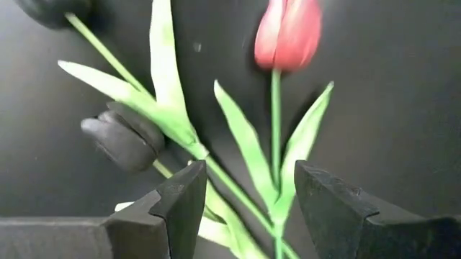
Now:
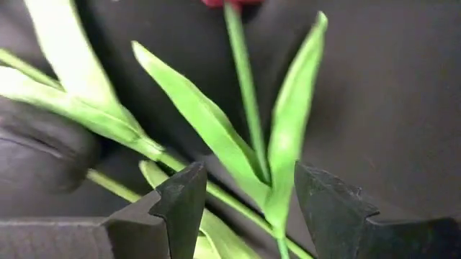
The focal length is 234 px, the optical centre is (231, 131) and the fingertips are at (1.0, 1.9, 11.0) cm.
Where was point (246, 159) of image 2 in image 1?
[267, 170]
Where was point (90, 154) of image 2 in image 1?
[160, 148]
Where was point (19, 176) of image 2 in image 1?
[120, 153]
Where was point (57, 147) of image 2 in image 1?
[145, 138]
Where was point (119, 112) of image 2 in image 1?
[187, 122]
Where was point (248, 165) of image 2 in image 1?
[268, 174]
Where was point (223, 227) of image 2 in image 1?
[238, 220]
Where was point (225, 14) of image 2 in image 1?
[272, 75]
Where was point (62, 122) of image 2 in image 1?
[148, 122]
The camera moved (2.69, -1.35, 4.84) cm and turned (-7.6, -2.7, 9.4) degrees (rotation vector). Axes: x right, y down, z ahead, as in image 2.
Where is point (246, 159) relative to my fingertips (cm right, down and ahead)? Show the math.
In image 1: (267, 170)
Lens distortion: small
Without the rotation = (267, 170) rotated by (7.6, 2.7, -9.4) degrees = (281, 132)
Disparity in x = 281 − 246 = 35 px
Pixels from centre = 281 − 231 = 50 px
Depth = (focal length × move right − pixels from centre × move ahead) / disparity = (234 × 2.69 − 50 × 4.84) / 35 = (629.46 − 242) / 35 = 387.46 / 35 = 11.1 cm
Right of the camera = (x − centre x) × depth / focal length = (246 − 231) × 11.1 / 234 = 0.7 cm
Down from the camera = (y − centre y) × depth / focal length = (159 − 131) × 11.1 / 234 = 1.3 cm
From the fingertips = (right, down, depth) − fingertips = (0.7, 1.3, 11.1) − (1.0, 1.9, 11.0) = (-0.3, -0.6, 0.1) cm
Is that point where the fingertips would close? yes
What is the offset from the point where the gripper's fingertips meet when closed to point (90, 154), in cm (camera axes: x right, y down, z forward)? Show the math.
In image 1: (160, 148)
Lens distortion: small
Without the rotation = (160, 148) rotated by (7.6, 2.7, -9.4) degrees = (173, 127)
Disparity in x = 173 − 90 = 83 px
Pixels from centre = 173 − 231 = -58 px
Depth = (focal length × move right − pixels from centre × move ahead) / disparity = (234 × 2.69 − (-58) × 4.84) / 83 = (629.46 − (-280.72)) / 83 = 910.18 / 83 = 11.0 cm
Right of the camera = (x − centre x) × depth / focal length = (90 − 231) × 11.0 / 234 = -6.6 cm
Down from the camera = (y − centre y) × depth / focal length = (154 − 131) × 11.0 / 234 = 1.1 cm
From the fingertips = (right, down, depth) − fingertips = (-6.6, 1.1, 11.0) − (1.0, 1.9, 11.0) = (-7.6, -0.8, 0.0) cm
Is that point where the fingertips would close? no
